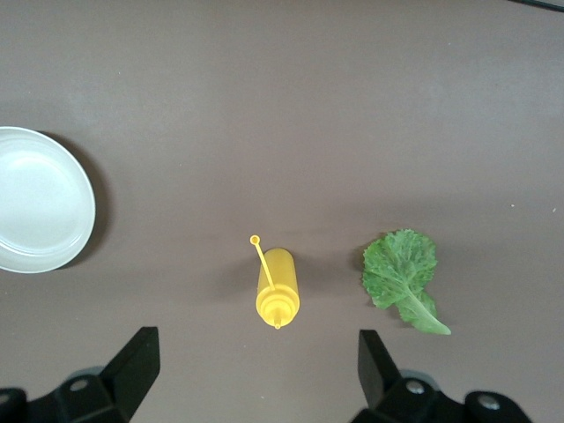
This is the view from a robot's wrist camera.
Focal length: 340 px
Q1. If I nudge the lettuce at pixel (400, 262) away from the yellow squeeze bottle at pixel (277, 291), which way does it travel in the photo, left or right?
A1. right

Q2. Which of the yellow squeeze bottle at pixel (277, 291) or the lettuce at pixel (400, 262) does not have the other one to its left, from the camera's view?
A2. the yellow squeeze bottle

